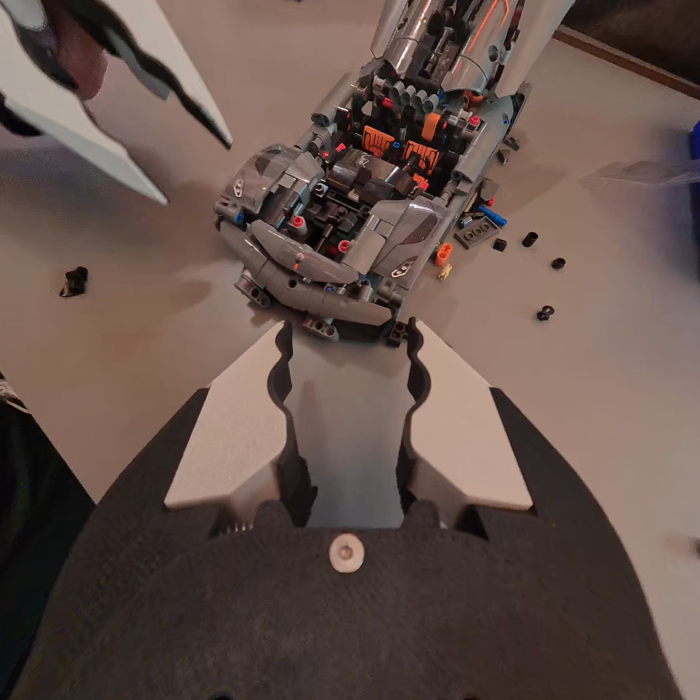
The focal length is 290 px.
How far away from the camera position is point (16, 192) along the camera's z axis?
223mm

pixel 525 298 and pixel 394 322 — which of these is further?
pixel 525 298

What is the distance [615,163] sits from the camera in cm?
25.1

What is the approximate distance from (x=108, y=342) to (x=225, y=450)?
0.163 metres

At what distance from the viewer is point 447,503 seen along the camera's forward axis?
66 mm

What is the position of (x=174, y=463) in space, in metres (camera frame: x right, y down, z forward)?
(-0.041, 0.026, 0.068)

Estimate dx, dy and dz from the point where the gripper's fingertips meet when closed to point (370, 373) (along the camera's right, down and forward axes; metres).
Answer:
(0.012, 0.029, 0.024)

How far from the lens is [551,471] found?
0.220 ft

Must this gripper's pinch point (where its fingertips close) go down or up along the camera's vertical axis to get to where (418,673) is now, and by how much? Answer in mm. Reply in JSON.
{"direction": "down", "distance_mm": 57}

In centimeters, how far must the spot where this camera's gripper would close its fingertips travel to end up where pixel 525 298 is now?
12.8

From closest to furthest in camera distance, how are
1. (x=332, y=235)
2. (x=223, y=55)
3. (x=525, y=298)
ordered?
(x=332, y=235), (x=525, y=298), (x=223, y=55)

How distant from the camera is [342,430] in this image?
164mm

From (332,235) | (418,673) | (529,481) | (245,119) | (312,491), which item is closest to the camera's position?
(418,673)

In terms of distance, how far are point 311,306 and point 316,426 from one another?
2.64 inches

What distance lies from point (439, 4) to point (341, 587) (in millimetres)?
299

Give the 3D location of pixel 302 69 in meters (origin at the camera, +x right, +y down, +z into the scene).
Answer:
(-0.048, -0.280, 0.293)

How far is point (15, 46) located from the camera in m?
0.125

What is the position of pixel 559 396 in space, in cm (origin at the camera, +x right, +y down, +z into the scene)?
(12.4, 2.8, 17.4)

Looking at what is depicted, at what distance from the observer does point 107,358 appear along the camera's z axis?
0.577 feet

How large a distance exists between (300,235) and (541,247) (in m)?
0.175

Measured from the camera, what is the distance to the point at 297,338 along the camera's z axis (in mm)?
184

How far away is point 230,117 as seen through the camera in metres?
0.262

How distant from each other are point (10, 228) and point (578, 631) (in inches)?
13.60

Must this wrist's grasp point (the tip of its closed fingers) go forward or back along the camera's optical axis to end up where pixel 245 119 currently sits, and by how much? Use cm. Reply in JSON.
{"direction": "forward", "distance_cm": 11.0}

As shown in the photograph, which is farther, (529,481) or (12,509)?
(12,509)

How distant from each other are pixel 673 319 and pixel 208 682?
0.288 metres

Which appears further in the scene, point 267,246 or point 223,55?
point 223,55
